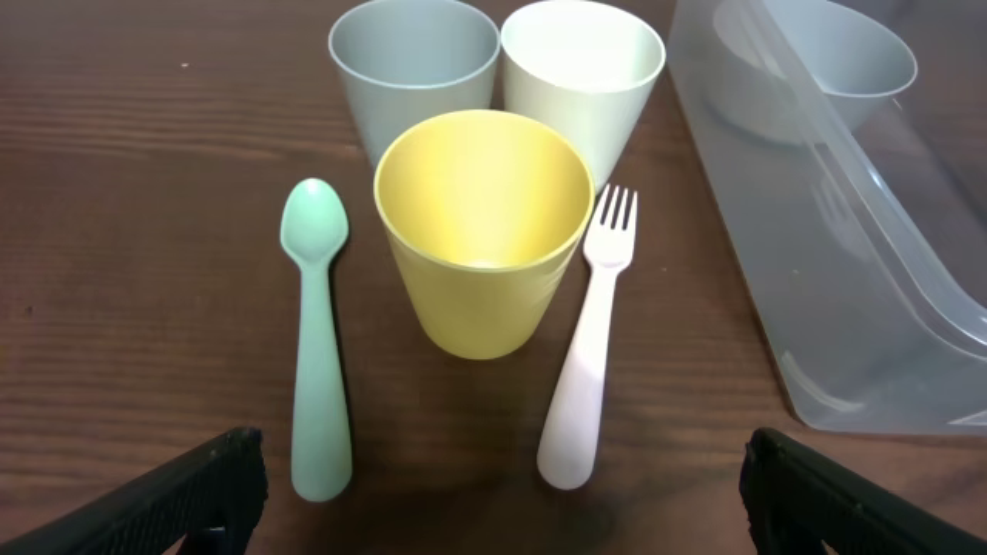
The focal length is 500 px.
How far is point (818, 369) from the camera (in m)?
0.20
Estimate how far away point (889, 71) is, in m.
0.28
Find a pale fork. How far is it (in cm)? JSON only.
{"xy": [571, 433], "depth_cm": 20.2}
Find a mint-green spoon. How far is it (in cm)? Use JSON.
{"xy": [313, 221], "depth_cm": 24.9}
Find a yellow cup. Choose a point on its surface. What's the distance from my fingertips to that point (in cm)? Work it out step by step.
Where the fingertips would meet: at (491, 456), depth ~ 9.5 cm
Yellow cup: at (485, 179), depth ~ 20.8 cm
Ahead = object depth - fingertip depth = 20.8 - 9.5 = 11.3 cm
Right of the fingertips ~ -0.4 cm
Down from the fingertips ~ -7.5 cm
Distance = sqrt(ahead**2 + right**2 + down**2) = sqrt(11.3**2 + (-0.4)**2 + (-7.5)**2) = 13.6 cm
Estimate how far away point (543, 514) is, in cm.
18.8
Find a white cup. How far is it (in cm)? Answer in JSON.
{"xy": [583, 53], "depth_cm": 25.8}
